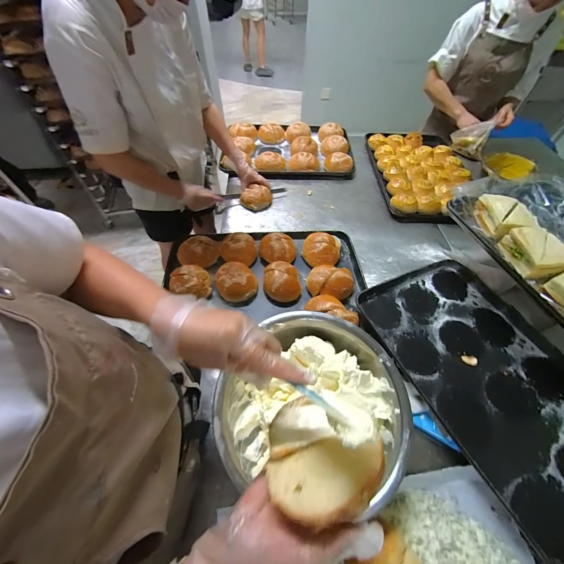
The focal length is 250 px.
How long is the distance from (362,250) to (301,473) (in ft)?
2.44

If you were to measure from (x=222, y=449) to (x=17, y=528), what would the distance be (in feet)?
1.12

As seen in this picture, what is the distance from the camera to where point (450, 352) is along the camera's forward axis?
647 millimetres

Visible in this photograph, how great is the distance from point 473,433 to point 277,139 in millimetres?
1331

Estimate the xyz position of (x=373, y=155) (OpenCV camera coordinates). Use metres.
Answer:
(0.430, -0.596, 1.179)

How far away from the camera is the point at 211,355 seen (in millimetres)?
256

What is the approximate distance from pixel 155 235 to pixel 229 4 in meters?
0.83

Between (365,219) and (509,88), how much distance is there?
997 mm

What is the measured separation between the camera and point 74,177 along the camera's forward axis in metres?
1.74

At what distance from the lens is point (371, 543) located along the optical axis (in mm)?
206

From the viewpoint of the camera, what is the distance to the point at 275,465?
0.26 metres

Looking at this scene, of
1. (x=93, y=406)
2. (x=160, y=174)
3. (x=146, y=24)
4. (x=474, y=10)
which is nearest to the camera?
(x=93, y=406)

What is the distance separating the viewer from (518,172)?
3.523 ft

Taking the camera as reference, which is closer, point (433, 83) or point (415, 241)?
point (415, 241)

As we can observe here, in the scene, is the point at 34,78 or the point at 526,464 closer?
the point at 526,464

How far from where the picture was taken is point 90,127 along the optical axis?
2.075 feet

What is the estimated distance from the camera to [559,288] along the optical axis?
531 mm

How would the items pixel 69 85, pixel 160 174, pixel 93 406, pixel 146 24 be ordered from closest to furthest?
pixel 93 406, pixel 69 85, pixel 146 24, pixel 160 174

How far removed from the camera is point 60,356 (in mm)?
175

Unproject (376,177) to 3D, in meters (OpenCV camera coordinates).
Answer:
(0.412, -0.454, 1.093)

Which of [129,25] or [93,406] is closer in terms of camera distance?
[93,406]

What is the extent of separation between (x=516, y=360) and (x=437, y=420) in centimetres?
29.1

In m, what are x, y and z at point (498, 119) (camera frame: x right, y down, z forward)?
(0.952, -0.712, 1.099)
